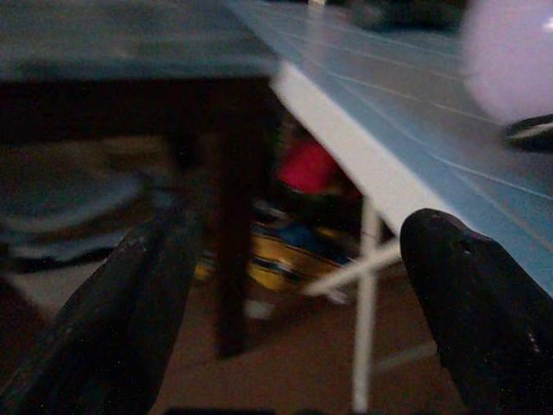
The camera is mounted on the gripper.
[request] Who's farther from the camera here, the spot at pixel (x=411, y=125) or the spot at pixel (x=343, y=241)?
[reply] Of the spot at pixel (x=411, y=125) and the spot at pixel (x=343, y=241), the more distant from the viewpoint is the spot at pixel (x=343, y=241).
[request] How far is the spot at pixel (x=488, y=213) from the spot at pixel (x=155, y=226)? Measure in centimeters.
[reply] The spot at pixel (x=488, y=213) and the spot at pixel (x=155, y=226) sit about 17.8 cm from each other.
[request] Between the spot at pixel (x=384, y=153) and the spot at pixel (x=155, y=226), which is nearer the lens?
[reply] Out of the spot at pixel (x=155, y=226) and the spot at pixel (x=384, y=153), closest to the camera is the spot at pixel (x=155, y=226).
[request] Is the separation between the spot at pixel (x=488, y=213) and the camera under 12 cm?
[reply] no
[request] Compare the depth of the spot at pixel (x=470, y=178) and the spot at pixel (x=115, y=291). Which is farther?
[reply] Of the spot at pixel (x=470, y=178) and the spot at pixel (x=115, y=291), the more distant from the viewpoint is the spot at pixel (x=470, y=178).
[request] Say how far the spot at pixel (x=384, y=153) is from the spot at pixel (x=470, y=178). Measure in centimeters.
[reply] distance from the spot at pixel (x=384, y=153) to the spot at pixel (x=470, y=178) is roughly 5.4 cm
